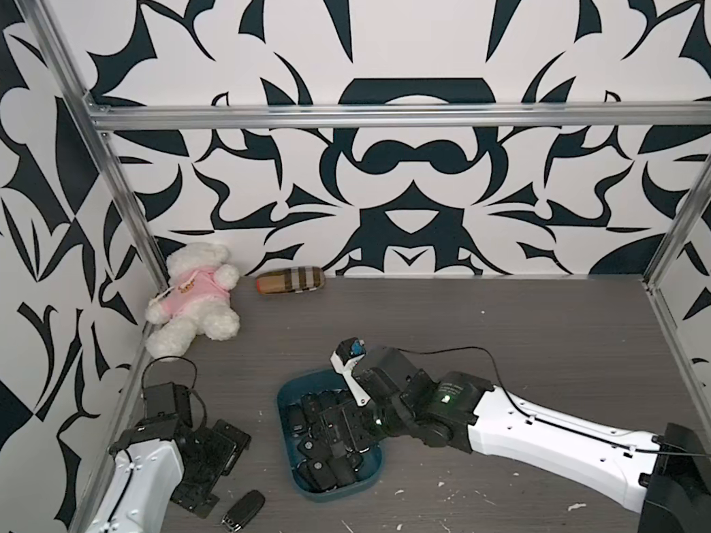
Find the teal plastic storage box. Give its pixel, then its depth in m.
(295, 385), 0.967 m
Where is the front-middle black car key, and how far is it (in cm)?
(297, 420), 96.2 cm
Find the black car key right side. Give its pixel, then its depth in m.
(361, 439), 0.697 m
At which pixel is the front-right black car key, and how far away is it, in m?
(344, 468), 0.901 m
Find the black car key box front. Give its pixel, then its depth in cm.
(312, 474), 89.1 cm
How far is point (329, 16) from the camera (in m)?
0.825
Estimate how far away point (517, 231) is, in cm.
117.3
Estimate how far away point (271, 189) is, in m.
1.078
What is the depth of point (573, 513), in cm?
87.9
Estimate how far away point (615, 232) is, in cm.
116.9
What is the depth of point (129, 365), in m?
1.123
